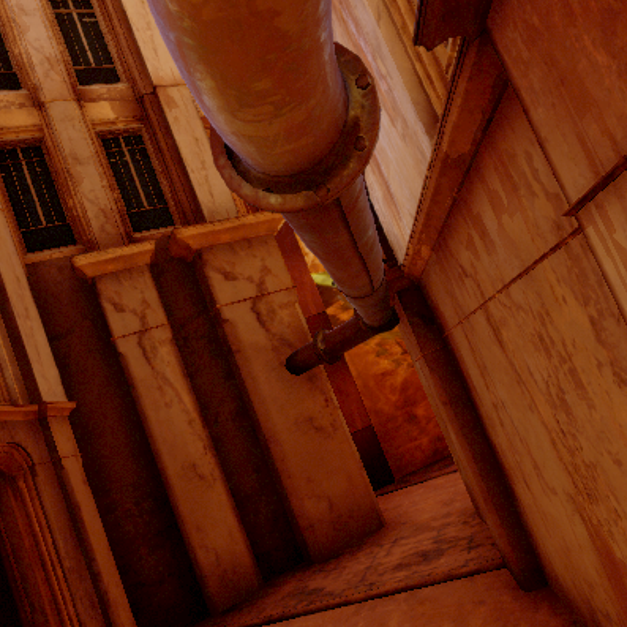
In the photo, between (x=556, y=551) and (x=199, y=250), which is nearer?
(x=556, y=551)

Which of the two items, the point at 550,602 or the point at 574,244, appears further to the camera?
the point at 550,602

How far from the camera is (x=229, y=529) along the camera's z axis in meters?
9.72

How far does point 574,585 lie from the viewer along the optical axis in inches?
178

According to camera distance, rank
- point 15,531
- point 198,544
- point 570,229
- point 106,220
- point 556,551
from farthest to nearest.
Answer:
point 106,220 → point 198,544 → point 15,531 → point 556,551 → point 570,229

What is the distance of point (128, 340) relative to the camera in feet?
33.8

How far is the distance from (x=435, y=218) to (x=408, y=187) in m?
1.21

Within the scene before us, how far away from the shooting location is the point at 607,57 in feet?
4.38

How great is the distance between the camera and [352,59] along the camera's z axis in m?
2.22

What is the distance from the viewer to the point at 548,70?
1600 mm

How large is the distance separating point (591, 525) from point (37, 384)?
799 cm

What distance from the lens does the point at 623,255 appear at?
1562 millimetres

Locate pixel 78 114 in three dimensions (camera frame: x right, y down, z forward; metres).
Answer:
(-5.31, -4.42, 11.74)

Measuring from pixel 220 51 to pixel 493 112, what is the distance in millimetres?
1652

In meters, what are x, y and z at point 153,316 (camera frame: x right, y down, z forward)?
(-3.37, 0.11, 10.62)

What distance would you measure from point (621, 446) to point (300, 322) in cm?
926

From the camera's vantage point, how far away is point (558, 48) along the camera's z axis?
152 centimetres

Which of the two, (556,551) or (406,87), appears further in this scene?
(556,551)

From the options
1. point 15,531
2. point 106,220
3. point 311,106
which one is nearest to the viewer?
point 311,106

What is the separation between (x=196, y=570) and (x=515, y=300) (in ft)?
28.5

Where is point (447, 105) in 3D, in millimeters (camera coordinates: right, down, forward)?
(688, -1058, 2735)

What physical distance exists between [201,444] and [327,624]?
4460 millimetres

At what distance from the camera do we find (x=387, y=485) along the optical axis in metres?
15.2
